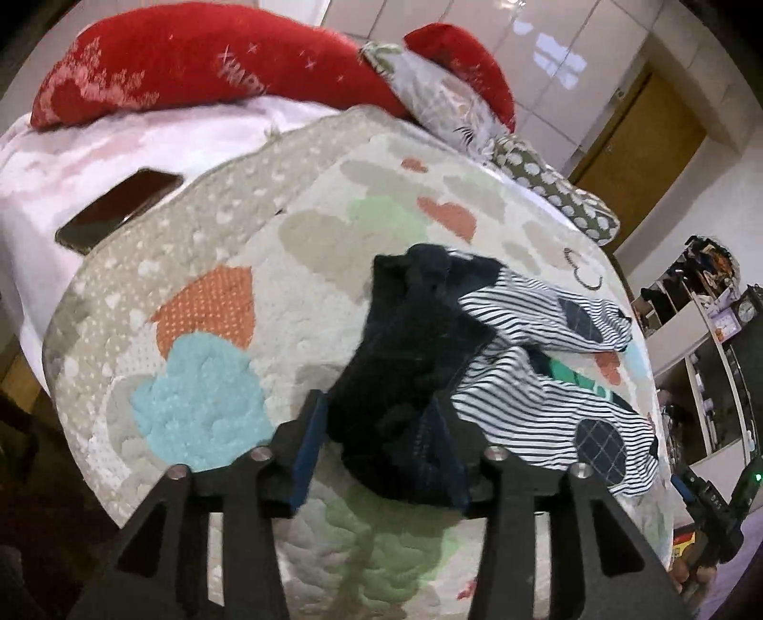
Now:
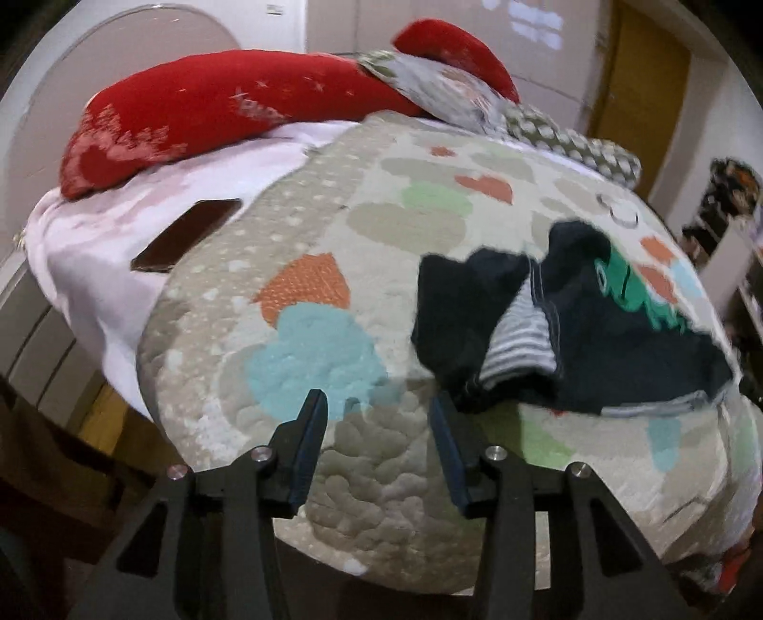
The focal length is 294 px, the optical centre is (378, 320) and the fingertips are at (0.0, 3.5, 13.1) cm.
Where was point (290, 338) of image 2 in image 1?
[180, 374]
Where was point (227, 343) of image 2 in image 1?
[118, 365]
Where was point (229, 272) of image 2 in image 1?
[136, 274]
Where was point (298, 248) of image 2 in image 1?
[217, 256]
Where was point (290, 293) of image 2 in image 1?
[190, 316]
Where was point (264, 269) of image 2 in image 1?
[172, 279]
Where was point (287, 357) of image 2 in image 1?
[173, 396]
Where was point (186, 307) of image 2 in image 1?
[87, 310]
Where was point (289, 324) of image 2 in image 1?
[181, 356]
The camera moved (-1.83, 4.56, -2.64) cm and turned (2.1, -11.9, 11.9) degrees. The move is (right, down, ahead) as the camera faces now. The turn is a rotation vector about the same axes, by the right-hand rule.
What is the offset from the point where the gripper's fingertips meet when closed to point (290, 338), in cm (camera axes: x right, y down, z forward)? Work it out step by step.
Match in image 1: (180, 374)
Lens distortion: too large to triangulate
Depth: about 18.7 cm
Right of the camera: about -5.8 cm
Down from the camera: about 1.2 cm
Offset = (right, down, depth) - fingertips = (-5.8, 1.2, 18.7) - (0.0, 3.5, 13.1) = (-5.8, -2.3, 5.6) cm
Between the fingers? no
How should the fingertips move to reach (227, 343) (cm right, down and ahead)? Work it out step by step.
Match in image 1: (118, 365)
Lens distortion: too large to triangulate
Depth: about 17.8 cm
Right of the camera: about -10.1 cm
Down from the camera: about 1.5 cm
Offset = (right, down, depth) - fingertips = (-10.1, 1.5, 17.8) - (0.0, 3.5, 13.1) = (-10.1, -2.0, 4.7) cm
Between the fingers? no
